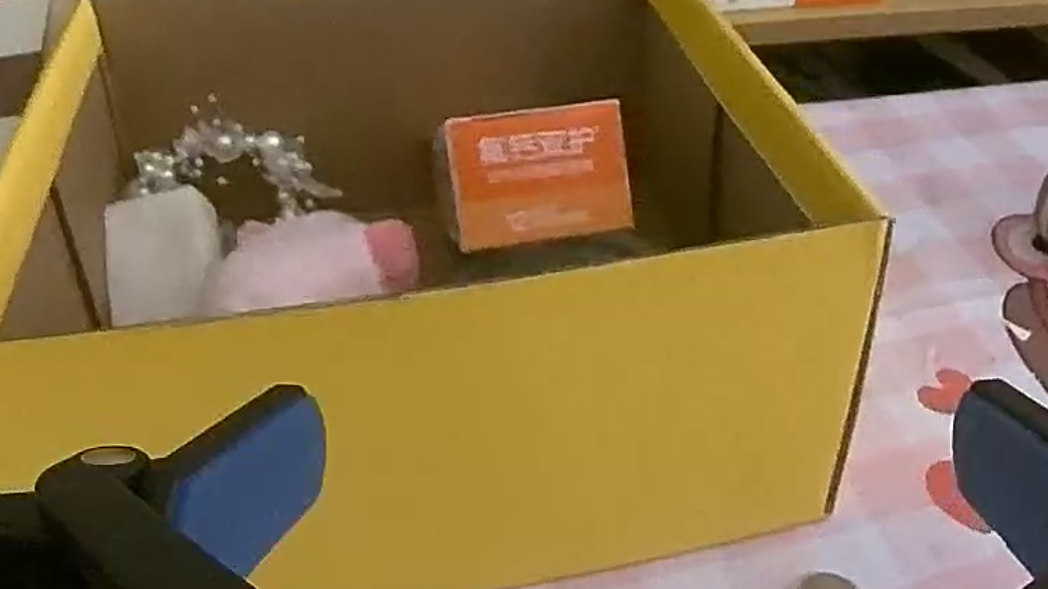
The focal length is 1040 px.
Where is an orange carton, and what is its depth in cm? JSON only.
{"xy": [542, 170], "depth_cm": 30.9}
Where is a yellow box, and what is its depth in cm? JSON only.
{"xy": [526, 430], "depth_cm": 25.3}
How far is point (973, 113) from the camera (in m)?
0.549
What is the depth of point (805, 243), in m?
0.249
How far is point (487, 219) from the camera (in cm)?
30.5
